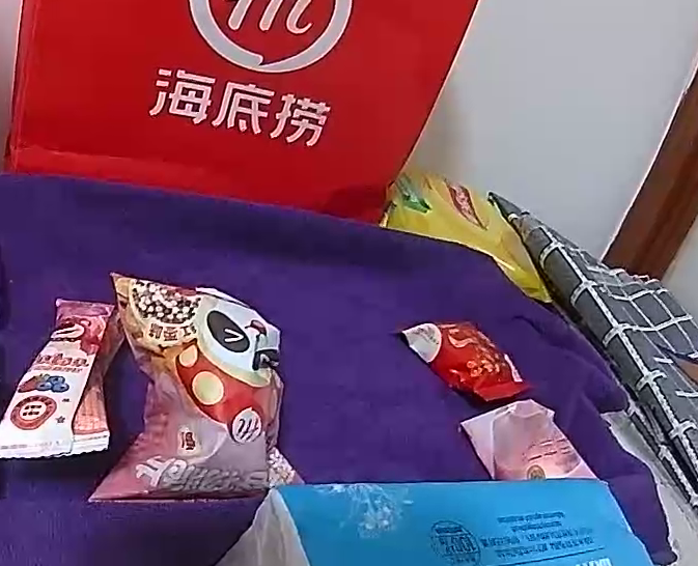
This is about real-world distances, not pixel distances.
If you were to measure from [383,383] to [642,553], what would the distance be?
15.5cm

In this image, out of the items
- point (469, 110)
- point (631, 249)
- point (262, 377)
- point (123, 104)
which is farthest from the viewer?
point (631, 249)

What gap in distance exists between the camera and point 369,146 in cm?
36.9

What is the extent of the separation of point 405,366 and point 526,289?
20.5 cm

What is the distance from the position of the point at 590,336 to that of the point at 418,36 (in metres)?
0.27

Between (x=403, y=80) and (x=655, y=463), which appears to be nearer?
(x=403, y=80)

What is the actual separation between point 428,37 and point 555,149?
12.95 inches

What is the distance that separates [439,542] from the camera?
16.1cm

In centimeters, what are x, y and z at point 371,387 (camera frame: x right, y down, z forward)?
(1.1, 5.0, 31.2)

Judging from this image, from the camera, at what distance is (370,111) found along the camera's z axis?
35.7 cm

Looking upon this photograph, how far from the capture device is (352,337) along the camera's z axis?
1.125 feet

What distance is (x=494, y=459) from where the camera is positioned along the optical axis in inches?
11.57

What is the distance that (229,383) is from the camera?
18.7cm

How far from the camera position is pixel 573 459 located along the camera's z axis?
28.1 centimetres

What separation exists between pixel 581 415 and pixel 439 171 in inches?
11.59

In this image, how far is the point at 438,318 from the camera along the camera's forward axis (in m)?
0.40

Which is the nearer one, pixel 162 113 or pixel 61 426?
pixel 61 426

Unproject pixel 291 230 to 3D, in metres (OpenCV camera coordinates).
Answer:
(-0.032, -0.030, 0.369)

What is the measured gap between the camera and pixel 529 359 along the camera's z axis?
0.37 m

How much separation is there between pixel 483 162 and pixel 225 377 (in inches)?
18.27

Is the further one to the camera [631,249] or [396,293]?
[631,249]

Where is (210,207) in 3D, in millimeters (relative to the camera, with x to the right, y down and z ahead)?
(-73, -41, 338)

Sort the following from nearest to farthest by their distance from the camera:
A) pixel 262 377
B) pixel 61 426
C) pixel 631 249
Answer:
pixel 61 426 → pixel 262 377 → pixel 631 249
